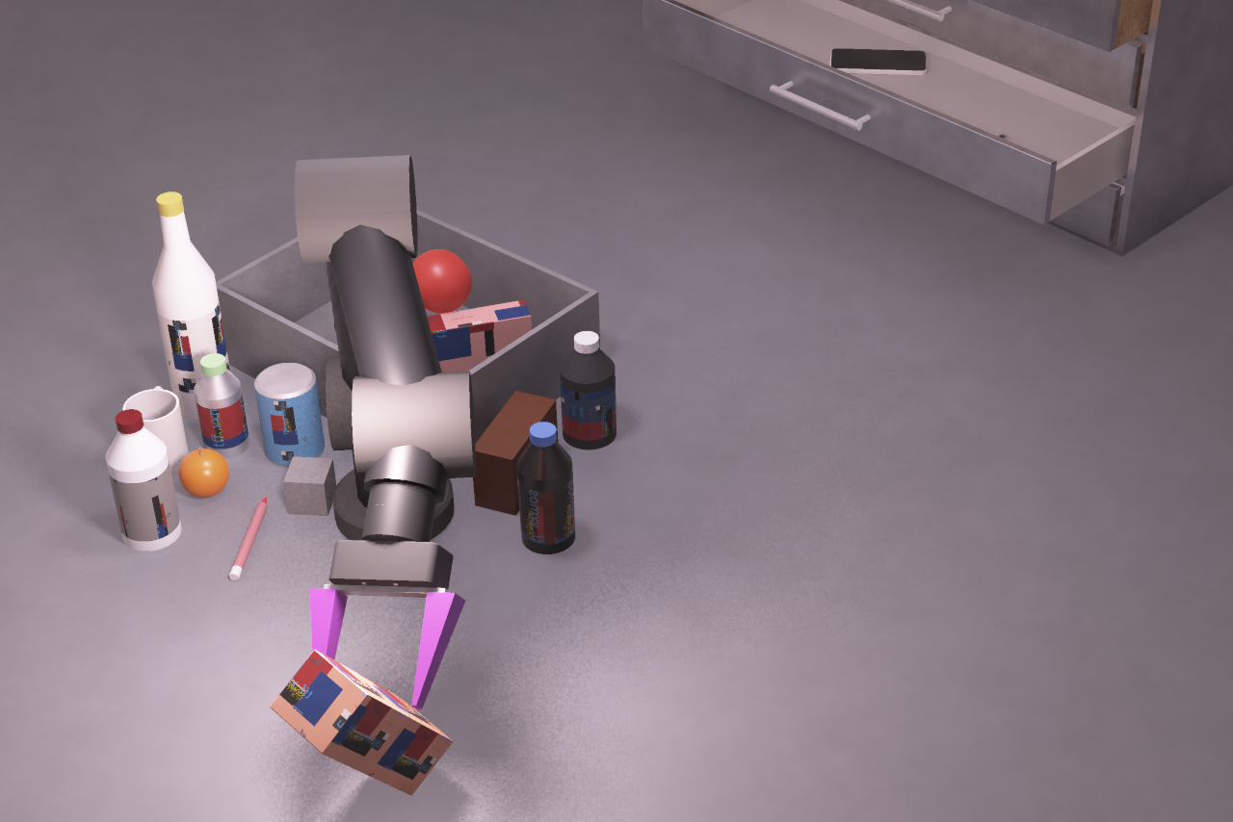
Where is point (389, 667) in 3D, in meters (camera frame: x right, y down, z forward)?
(-0.246, 0.279, 2.190)

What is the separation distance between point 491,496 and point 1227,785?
0.89 metres

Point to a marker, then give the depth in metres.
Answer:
(249, 540), 2.349 metres

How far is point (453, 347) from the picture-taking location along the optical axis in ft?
8.42

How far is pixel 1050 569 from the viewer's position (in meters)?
2.30

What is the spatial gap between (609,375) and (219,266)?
70.7 centimetres

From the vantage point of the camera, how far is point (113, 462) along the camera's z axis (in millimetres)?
2291

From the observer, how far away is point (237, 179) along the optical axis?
3.05 meters

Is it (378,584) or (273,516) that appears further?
(273,516)

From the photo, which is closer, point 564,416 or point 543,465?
point 543,465

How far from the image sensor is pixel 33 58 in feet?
11.14

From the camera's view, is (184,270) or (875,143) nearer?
(184,270)

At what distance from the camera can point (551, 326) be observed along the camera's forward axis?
2.51 metres

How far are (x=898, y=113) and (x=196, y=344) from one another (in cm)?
100.4

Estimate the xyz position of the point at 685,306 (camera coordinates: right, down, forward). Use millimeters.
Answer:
(94, -142, 2748)

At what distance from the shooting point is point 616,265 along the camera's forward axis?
2.84 meters

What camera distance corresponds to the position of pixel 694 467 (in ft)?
8.08

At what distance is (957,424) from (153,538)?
98.9 centimetres
